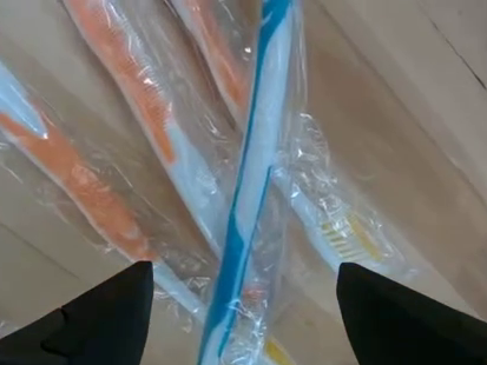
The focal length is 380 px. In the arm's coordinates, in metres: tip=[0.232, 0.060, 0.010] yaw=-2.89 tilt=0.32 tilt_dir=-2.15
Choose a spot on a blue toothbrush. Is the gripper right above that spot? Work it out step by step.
Blue toothbrush: pixel (244, 186)
Going straight down, the gripper lands at: (241, 272)
Error right in the image ≈ 0.000 m
Error up in the image ≈ 0.026 m
Image right, in the arm's axes = (cos(yaw), sin(yaw)) = (cos(-2.89), sin(-2.89)) = (-0.969, -0.249)
Image up, in the arm's axes = (-sin(yaw), cos(yaw)) = (0.249, -0.969)
Move = error right × image right + error up × image up = 0.000 × (-0.969, -0.249) + 0.026 × (0.249, -0.969) = (0.006, -0.025) m
Target = tip + move = (0.232, 0.060) + (0.006, -0.025) = (0.238, 0.035) m
Distance to move = √(0.006² + (-0.025)²) = 0.026 m
Lined up (within 0.02 m)? 0.026 ≥ 0.02, so no
